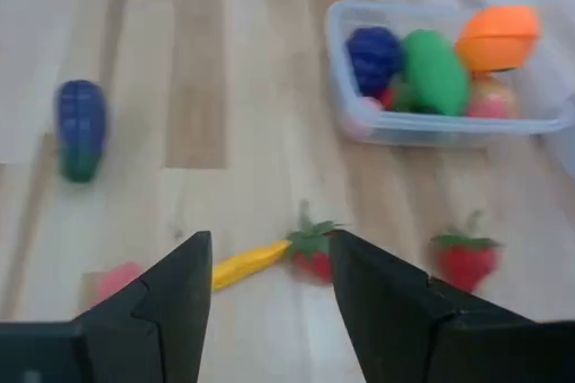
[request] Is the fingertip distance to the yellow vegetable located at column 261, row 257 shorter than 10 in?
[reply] Yes
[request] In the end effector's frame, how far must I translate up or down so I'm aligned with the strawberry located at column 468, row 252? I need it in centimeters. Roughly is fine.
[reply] Down by 7 cm
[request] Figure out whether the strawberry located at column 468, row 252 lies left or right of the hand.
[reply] Right
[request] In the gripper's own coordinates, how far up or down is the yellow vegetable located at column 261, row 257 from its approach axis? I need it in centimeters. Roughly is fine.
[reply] Down by 7 cm
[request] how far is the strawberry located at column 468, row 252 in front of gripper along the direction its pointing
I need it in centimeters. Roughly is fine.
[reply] Approximately 10 cm
